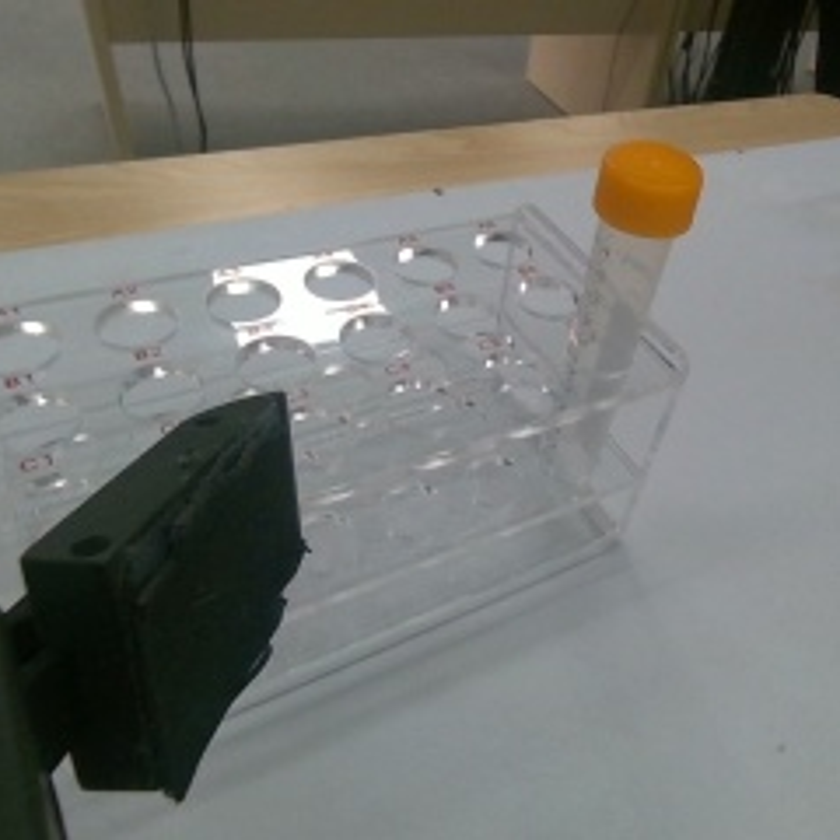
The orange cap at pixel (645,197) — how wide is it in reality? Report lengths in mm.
Probably around 20 mm.

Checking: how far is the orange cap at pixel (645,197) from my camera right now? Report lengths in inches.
Somewhere near 5.8 in.

